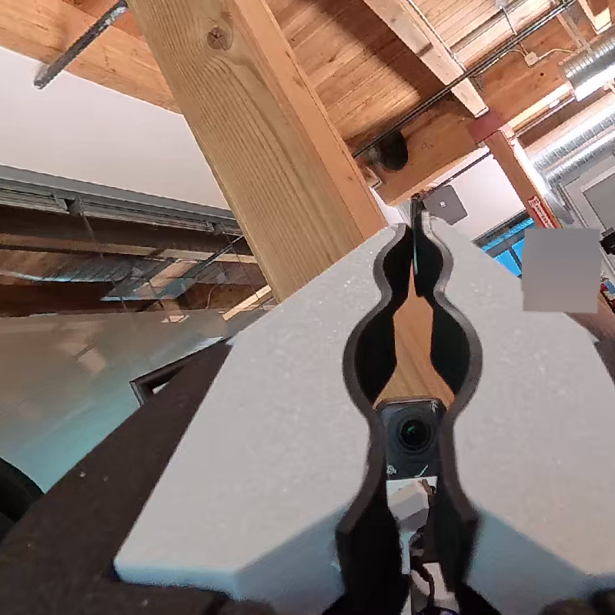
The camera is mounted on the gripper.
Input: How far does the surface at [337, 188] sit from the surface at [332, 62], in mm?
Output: Roughly 3884 millimetres.
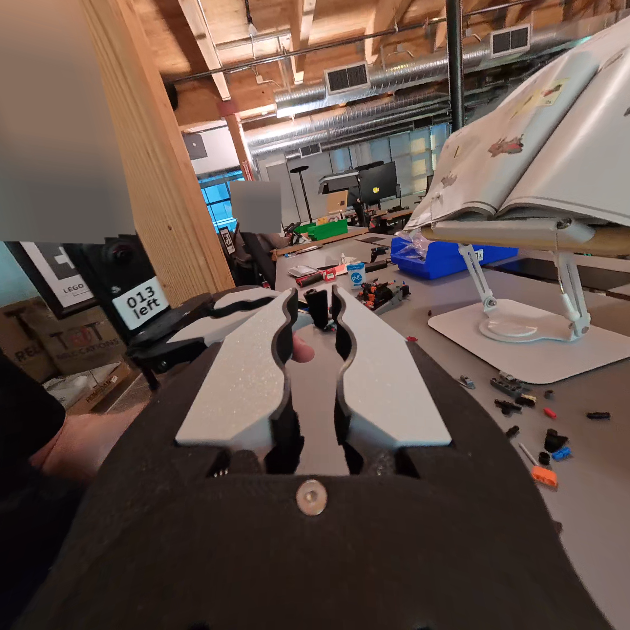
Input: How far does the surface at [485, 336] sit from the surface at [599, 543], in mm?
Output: Roughly 274 millimetres.
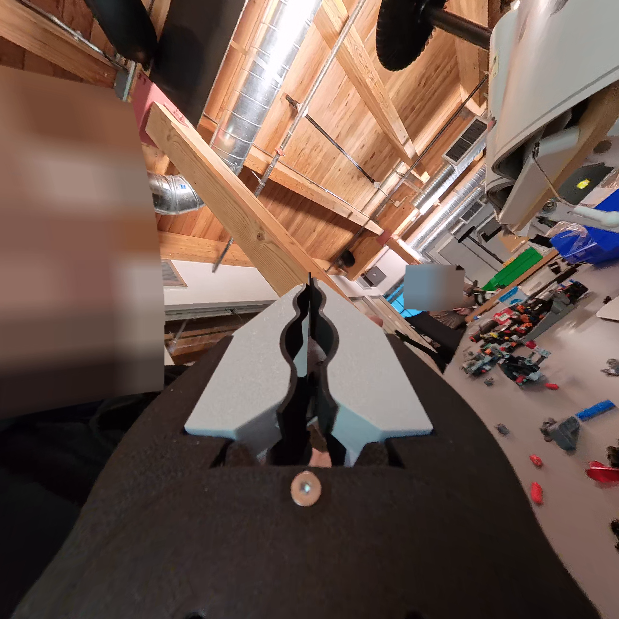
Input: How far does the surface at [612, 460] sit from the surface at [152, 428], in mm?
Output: Roughly 234 millimetres.
